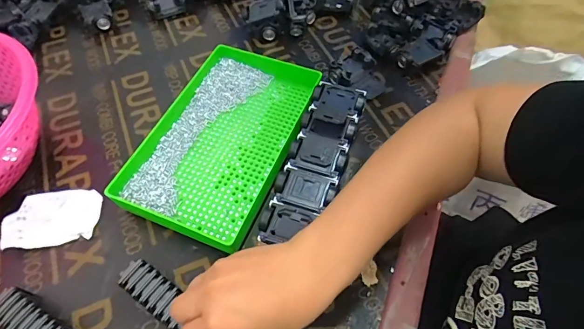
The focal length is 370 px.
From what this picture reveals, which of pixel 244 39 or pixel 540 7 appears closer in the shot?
pixel 244 39

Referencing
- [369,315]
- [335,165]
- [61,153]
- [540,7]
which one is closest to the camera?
[369,315]

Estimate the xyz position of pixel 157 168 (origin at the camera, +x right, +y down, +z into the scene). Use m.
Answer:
(-0.150, 0.004, 0.413)

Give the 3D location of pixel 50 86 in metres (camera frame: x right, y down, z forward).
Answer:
(-0.332, -0.107, 0.510)

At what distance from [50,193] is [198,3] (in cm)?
36.1

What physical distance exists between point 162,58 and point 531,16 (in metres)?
0.77

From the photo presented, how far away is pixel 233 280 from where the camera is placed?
0.842 ft

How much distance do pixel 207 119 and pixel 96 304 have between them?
22.9 centimetres

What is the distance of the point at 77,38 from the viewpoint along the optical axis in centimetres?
57.7

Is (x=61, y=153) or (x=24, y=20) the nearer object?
(x=61, y=153)

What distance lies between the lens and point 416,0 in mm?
544

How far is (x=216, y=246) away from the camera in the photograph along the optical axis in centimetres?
37.7

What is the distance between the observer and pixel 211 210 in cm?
39.3

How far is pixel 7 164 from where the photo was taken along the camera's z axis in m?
0.38

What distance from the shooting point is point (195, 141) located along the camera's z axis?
43.7cm

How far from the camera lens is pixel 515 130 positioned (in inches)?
11.52

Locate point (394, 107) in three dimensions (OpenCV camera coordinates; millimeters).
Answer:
(132, -73, 476)

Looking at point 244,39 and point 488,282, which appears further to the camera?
point 244,39

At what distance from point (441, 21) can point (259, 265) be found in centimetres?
46.6

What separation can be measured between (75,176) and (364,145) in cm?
34.3

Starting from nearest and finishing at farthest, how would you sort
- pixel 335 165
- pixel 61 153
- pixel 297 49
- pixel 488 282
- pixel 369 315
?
pixel 488 282 < pixel 369 315 < pixel 335 165 < pixel 61 153 < pixel 297 49

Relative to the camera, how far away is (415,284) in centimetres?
35.2

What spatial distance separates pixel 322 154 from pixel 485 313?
0.20m
